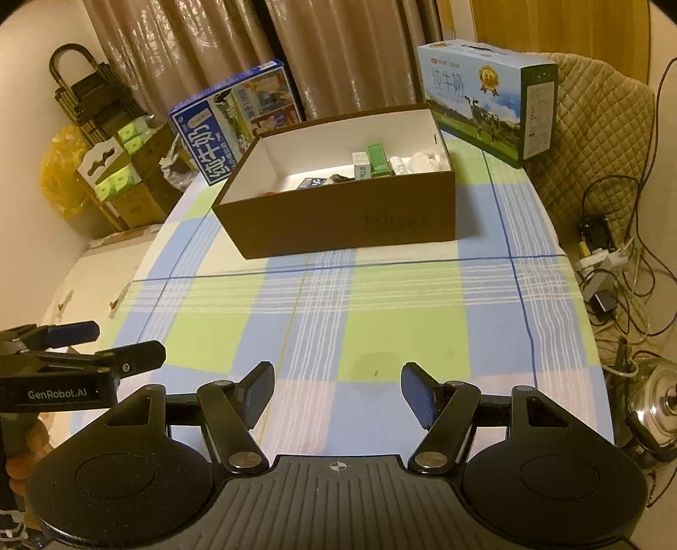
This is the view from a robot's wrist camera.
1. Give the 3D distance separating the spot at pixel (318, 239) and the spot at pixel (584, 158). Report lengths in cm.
71.0
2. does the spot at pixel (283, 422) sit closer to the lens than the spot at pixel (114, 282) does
Yep.
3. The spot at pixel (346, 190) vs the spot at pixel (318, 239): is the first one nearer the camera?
Yep.
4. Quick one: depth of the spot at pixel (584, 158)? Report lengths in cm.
56.5
